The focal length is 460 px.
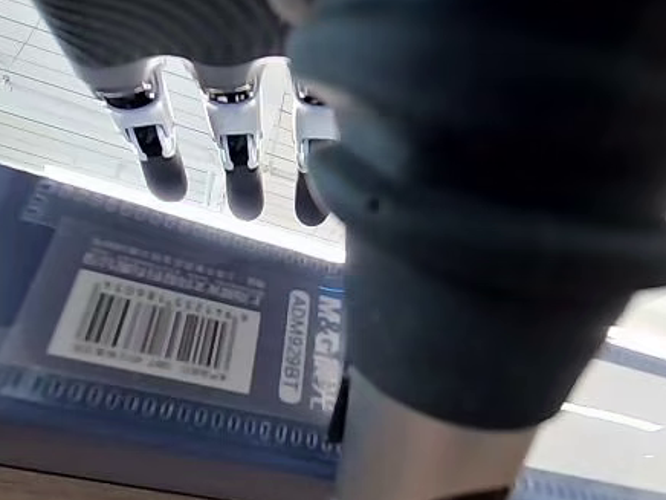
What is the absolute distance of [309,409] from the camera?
0.105m

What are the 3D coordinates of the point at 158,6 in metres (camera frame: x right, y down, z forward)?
(-0.025, -0.035, 0.069)

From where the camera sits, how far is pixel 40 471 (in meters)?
0.098

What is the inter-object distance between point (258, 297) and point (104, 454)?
0.048m

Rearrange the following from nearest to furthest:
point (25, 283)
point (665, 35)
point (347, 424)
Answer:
point (665, 35)
point (347, 424)
point (25, 283)

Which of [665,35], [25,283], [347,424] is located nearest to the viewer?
[665,35]

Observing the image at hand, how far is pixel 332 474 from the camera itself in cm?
10.1

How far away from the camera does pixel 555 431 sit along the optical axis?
131 millimetres

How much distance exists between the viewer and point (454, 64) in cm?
4.3

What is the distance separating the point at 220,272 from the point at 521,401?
0.073m

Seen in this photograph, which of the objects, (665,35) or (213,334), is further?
(213,334)

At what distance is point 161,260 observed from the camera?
0.338 feet

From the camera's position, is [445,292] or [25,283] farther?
[25,283]

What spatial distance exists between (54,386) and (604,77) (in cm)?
10.0

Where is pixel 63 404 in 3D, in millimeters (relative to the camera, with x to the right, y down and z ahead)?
(-54, 31, 87)

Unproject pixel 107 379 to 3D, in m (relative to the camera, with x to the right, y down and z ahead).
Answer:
(-0.047, 0.027, 0.092)

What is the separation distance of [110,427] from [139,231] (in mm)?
43

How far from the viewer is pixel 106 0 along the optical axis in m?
0.069

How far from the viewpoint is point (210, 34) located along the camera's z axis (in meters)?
0.074

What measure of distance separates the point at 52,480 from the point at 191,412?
0.133 ft

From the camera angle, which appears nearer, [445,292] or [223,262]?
[445,292]

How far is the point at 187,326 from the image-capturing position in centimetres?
10.2
